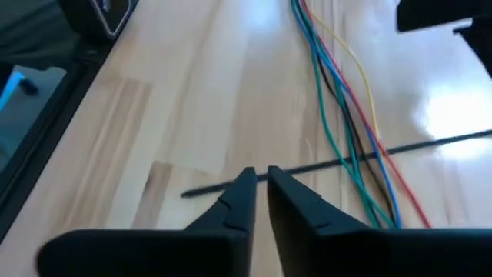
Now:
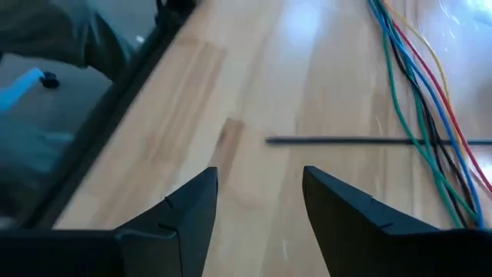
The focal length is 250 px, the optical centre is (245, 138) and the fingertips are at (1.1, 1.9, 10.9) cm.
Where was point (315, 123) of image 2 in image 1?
[245, 155]
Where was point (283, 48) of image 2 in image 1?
[210, 76]
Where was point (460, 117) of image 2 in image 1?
[381, 127]
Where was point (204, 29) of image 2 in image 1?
[126, 65]
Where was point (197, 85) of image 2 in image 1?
[120, 129]
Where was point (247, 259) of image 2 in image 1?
out of view
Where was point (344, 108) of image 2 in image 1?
[274, 135]
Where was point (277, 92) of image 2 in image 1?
[205, 126]
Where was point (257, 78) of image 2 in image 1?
[185, 112]
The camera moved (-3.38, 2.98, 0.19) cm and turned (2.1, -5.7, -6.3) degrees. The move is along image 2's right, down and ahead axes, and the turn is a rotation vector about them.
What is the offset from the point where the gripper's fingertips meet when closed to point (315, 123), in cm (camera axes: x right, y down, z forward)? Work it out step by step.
Same point in image 1: (245, 155)
Lens distortion: small
Without the rotation = (245, 155) rotated by (-2.1, 5.7, 6.3) degrees = (268, 166)
Disparity in x = 268 - 315 = -47 px
Pixels from centre = 268 - 245 = 23 px
Depth = (focal length · move right - pixels from centre · move ahead) / disparity = (250 · (-3.38) - 23 · 0.19) / (-47) = (-845 - 4.37) / (-47) = -849.37 / (-47) = 18.1 cm
Right of the camera = (x - centre x) · depth / focal length = (315 - 245) · 18.1 / 250 = 5.1 cm
Down from the camera = (y - centre y) · depth / focal length = (123 - 138) · 18.1 / 250 = -1.1 cm
From the fingertips = (right, down, depth) - fingertips = (5.1, -1.1, 18.1) - (1.1, 1.9, 10.9) = (4.0, -3.0, 7.2) cm
Between the fingers? no
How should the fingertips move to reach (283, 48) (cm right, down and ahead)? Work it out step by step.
Same point in image 1: (210, 76)
Lens distortion: small
Without the rotation = (210, 76) rotated by (-2.1, 5.7, 6.3) degrees = (242, 84)
Disparity in x = 242 - 283 = -41 px
Pixels from centre = 242 - 245 = -3 px
Depth = (focal length · move right - pixels from centre · move ahead) / disparity = (250 · (-3.38) - (-3) · 0.19) / (-41) = (-845 - (-0.57)) / (-41) = -844.43 / (-41) = 20.6 cm
Right of the camera = (x - centre x) · depth / focal length = (283 - 245) · 20.6 / 250 = 3.1 cm
Down from the camera = (y - centre y) · depth / focal length = (48 - 138) · 20.6 / 250 = -7.4 cm
From the fingertips = (right, down, depth) - fingertips = (3.1, -7.4, 20.6) - (1.1, 1.9, 10.9) = (2.0, -9.3, 9.7) cm
Between the fingers? no
